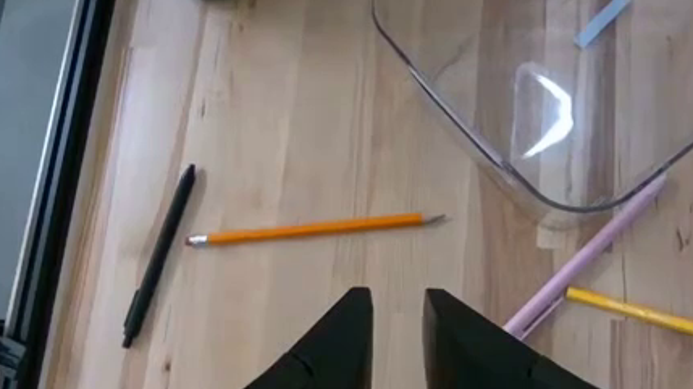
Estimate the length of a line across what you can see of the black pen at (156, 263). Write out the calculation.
Physical size ≈ 14.5 cm
Opposite edges: (124, 345), (195, 165)
Size in the image = √((195 - 124)² + (345 - 165)²) = 193 px
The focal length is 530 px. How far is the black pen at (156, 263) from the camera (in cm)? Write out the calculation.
Depth = focal length × physical size / size in the image = 530 × 14.5 / 193 = 39.8 cm
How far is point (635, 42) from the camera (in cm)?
33.7
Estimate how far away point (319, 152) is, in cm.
38.2
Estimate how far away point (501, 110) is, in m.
0.352
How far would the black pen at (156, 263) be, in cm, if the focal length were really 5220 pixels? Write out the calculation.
Depth = focal length × physical size / size in the image = 5220 × 14.5 / 193 = 392.2 cm
